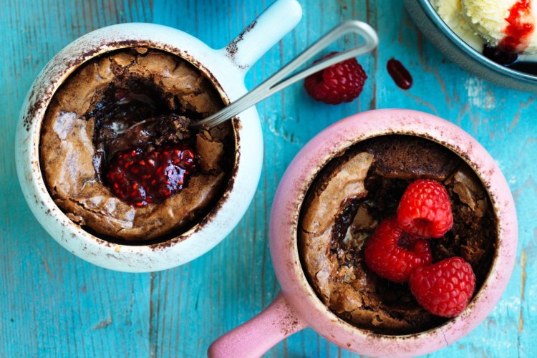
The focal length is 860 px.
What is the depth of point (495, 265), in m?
0.366
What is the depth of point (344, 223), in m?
0.400
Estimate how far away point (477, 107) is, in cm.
44.4
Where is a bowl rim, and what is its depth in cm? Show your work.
Pixel: (33, 139)
Endpoints: (125, 270), (132, 23)
Size in the image = sqrt((132 - 125)**2 + (270 - 23)**2) = 247 px
Real size ~ 10.4 cm
Distance = focal length * real size / size in the image = 860 * 10.4 / 247 = 36.2 cm
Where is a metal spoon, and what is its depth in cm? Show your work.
Pixel: (292, 66)
Endpoints: (190, 126), (371, 27)
Size in the image = sqrt((371 - 190)**2 + (126 - 27)**2) = 206 px
Real size ~ 7.9 cm
Distance = focal length * real size / size in the image = 860 * 7.9 / 206 = 33.0 cm
